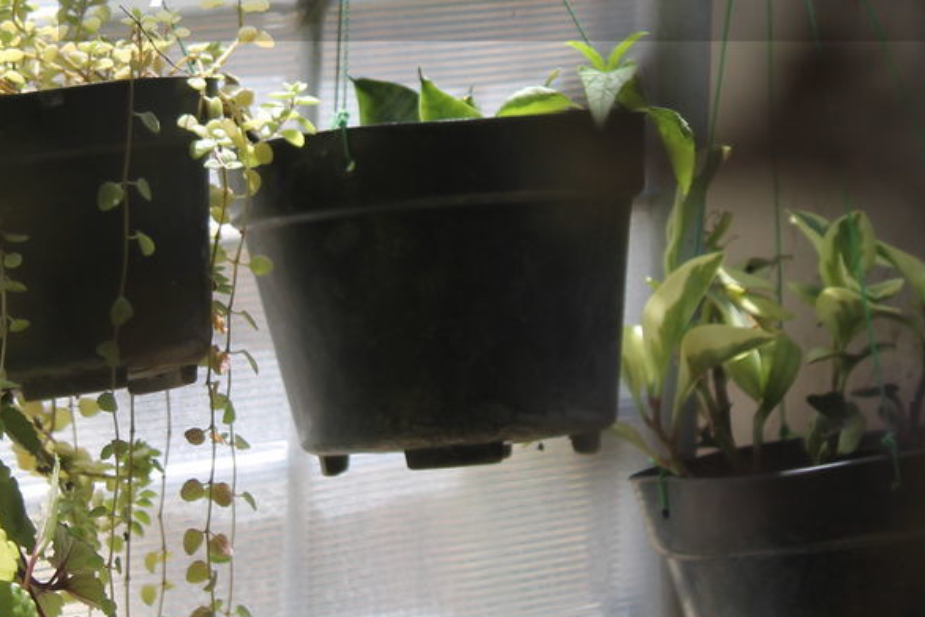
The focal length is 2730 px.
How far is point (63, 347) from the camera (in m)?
1.136
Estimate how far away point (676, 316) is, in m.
1.264
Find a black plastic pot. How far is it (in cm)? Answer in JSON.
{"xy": [449, 281], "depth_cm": 118.9}
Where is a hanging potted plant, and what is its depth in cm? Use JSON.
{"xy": [35, 175], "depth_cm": 112.7}
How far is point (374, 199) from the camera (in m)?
1.181
